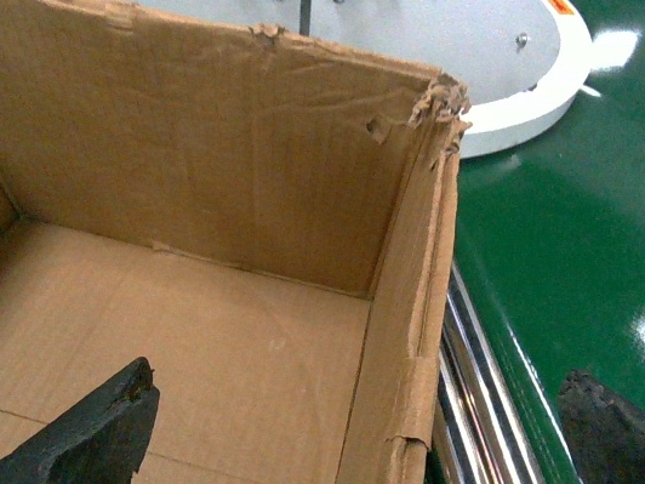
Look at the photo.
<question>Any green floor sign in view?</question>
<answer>no</answer>
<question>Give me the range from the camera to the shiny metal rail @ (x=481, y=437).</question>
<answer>roughly 31.9 cm</answer>
